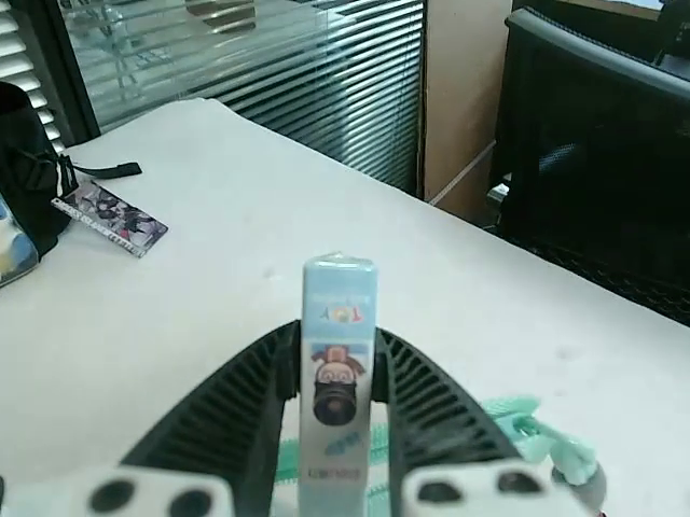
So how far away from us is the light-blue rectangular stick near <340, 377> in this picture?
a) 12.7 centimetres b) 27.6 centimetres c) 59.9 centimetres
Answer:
a) 12.7 centimetres
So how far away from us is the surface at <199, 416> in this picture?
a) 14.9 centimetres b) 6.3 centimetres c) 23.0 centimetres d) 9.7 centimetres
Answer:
d) 9.7 centimetres
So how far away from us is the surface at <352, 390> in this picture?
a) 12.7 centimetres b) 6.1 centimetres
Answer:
a) 12.7 centimetres
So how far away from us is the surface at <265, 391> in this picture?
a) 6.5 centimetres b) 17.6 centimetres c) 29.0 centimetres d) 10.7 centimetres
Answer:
d) 10.7 centimetres
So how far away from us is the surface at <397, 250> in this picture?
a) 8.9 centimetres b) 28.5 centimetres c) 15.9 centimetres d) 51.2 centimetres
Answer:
d) 51.2 centimetres
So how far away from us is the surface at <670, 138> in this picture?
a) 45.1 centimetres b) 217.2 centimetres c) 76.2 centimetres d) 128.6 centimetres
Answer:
a) 45.1 centimetres
